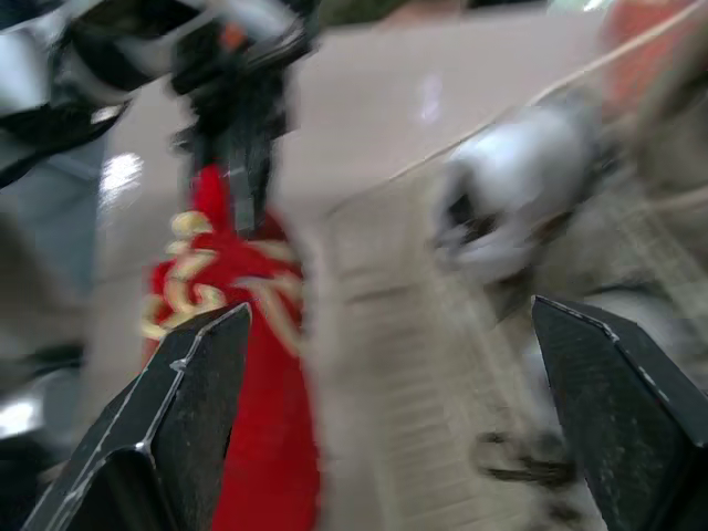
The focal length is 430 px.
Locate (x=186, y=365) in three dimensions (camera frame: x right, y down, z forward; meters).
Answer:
(-0.026, 0.015, 0.068)

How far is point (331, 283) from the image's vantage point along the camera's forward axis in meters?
0.37

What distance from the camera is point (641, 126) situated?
0.18 meters

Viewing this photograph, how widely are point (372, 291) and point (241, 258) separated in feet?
0.61

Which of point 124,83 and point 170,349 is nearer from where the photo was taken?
point 170,349

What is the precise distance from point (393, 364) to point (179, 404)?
272 mm

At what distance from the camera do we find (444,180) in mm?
194

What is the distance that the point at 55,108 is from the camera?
0.29m

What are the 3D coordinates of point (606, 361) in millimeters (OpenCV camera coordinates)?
(43, 16, 73)

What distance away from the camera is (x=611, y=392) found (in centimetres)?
7.2

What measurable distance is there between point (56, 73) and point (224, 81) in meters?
0.14

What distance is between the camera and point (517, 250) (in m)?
0.18

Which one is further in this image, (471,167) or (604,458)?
(471,167)

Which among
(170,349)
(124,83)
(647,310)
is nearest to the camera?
(170,349)

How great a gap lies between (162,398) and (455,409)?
27.1 centimetres

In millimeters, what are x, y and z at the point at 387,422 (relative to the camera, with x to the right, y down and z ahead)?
(23, 106, 303)

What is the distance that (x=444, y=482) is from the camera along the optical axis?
0.910 ft

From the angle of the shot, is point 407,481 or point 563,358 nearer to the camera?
point 563,358

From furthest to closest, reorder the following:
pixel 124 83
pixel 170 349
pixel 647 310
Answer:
pixel 124 83, pixel 647 310, pixel 170 349

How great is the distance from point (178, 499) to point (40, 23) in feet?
1.06

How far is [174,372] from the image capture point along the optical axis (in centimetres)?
6.7

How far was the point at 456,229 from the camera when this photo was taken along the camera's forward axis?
192 millimetres

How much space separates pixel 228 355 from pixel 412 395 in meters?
0.24
